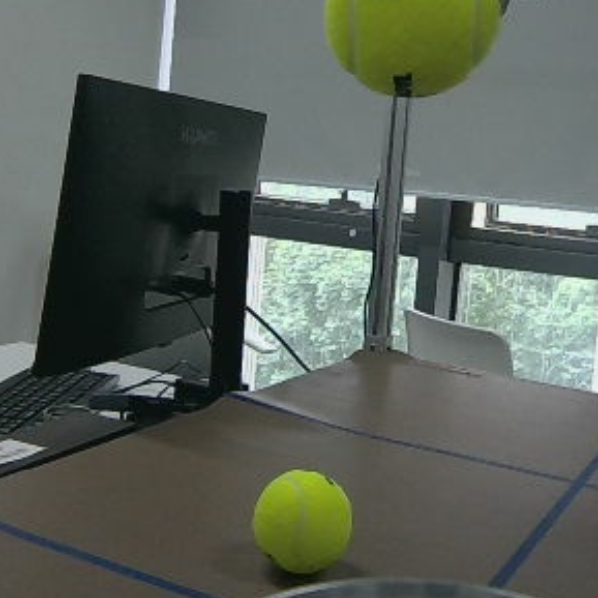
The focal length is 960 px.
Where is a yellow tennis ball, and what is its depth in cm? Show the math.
Pixel: (301, 516)
Edge pixels: (302, 470), (302, 574)
Apparent span = 574 − 470 = 104 px
Actual span ≈ 6.6 cm
Distance from the camera = focal length × actual span / apparent span = 960 × 6.6 / 104 = 60.9 cm
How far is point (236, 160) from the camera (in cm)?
136.6
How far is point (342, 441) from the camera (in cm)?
96.1
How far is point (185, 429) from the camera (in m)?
0.952
